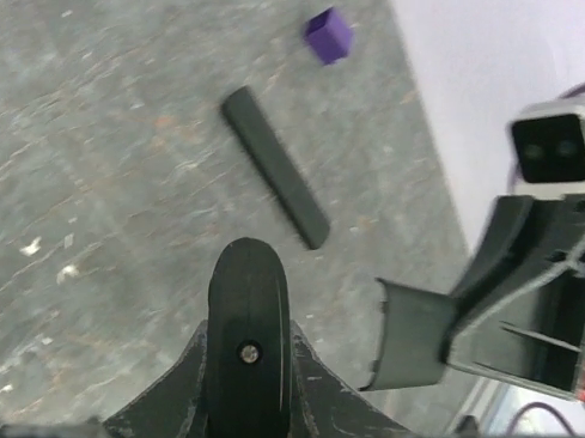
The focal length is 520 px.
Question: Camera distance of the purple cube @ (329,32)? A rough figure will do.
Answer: 20 in

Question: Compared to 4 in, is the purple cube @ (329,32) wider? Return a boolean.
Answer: false

